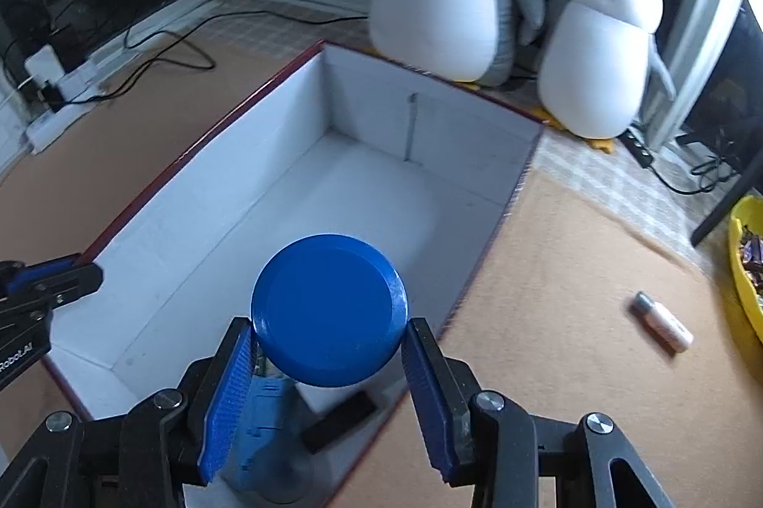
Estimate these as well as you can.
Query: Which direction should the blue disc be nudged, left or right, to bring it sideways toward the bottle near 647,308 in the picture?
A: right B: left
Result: A
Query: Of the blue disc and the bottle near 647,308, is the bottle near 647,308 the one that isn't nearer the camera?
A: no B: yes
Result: B
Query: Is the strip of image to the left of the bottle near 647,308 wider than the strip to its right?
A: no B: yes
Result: B
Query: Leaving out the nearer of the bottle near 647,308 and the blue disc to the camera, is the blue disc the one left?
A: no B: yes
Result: A
